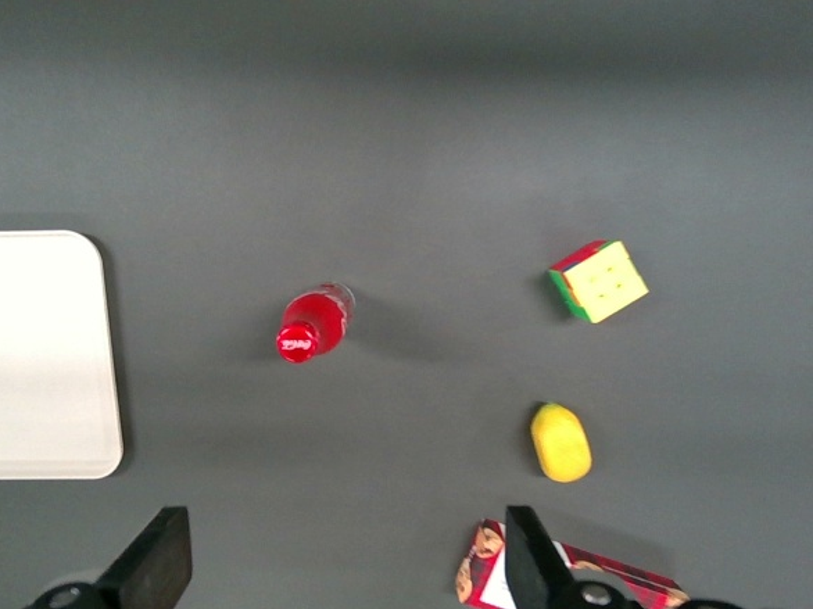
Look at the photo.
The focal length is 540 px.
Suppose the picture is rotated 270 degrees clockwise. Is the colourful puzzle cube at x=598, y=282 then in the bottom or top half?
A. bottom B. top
B
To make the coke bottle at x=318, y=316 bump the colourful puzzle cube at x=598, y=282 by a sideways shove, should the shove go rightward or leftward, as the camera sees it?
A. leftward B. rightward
B
